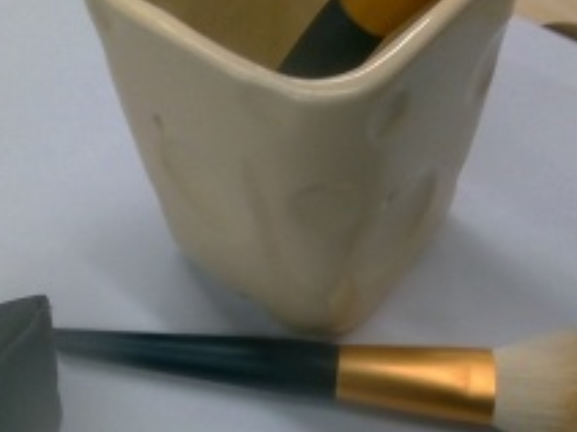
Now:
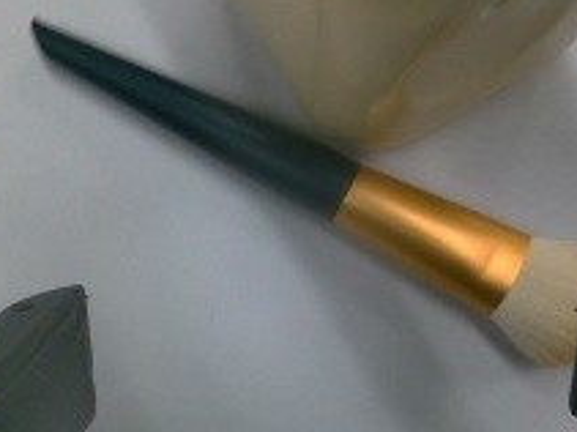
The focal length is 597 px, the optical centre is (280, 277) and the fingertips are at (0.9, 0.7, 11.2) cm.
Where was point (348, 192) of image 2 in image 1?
[338, 369]
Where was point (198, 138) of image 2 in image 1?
[202, 371]
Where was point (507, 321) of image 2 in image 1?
[506, 421]
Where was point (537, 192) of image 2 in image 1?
[480, 317]
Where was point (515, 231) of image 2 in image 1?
[477, 349]
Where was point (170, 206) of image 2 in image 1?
out of view
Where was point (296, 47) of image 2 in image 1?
[258, 277]
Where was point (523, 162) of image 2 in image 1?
[458, 299]
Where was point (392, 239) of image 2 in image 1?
[384, 391]
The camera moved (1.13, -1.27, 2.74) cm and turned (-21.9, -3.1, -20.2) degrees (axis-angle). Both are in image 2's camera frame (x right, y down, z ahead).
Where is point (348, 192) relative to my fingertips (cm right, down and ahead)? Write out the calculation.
Same point in image 1: (338, 369)
Lens distortion: small
Without the rotation = (338, 369) rotated by (21.9, 3.1, 20.2) degrees = (376, 163)
Disparity in y = 163 - 192 = -29 px
Pixels from centre = 163 - 277 = -114 px
Depth = (focal length · move down - pixels from centre · move ahead) / disparity = (597 · (-1.27) - (-114) · 2.74) / (-29) = (-758.19 - (-312.36)) / (-29) = -445.83 / (-29) = 15.4 cm
Right of the camera = (x - centre x) · depth / focal length = (348 - 280) · 15.4 / 597 = 1.8 cm
Down from the camera = (y - centre y) · depth / focal length = (192 - 277) · 15.4 / 597 = -2.2 cm
From the fingertips = (right, down, depth) - fingertips = (1.8, -2.2, 15.4) - (0.9, 0.7, 11.2) = (0.9, -2.9, 4.2) cm
Between the fingers? no
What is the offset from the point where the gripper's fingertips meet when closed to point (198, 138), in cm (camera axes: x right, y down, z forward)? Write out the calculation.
Same point in image 1: (202, 371)
Lens distortion: small
Without the rotation = (202, 371) rotated by (21.9, 3.1, 20.2) degrees = (246, 117)
Disparity in x = 246 - 198 = 48 px
Pixels from centre = 246 - 280 = -34 px
Depth = (focal length · move right - pixels from centre · move ahead) / disparity = (597 · 1.13 - (-34) · 2.74) / 48 = (674.61 - (-93.16)) / 48 = 767.77 / 48 = 16.0 cm
Right of the camera = (x - centre x) · depth / focal length = (198 - 280) · 16.0 / 597 = -2.2 cm
Down from the camera = (y - centre y) · depth / focal length = (138 - 277) · 16.0 / 597 = -3.7 cm
From the fingertips = (right, down, depth) - fingertips = (-2.2, -3.7, 16.0) - (0.9, 0.7, 11.2) = (-3.1, -4.4, 4.8) cm
Between the fingers? no
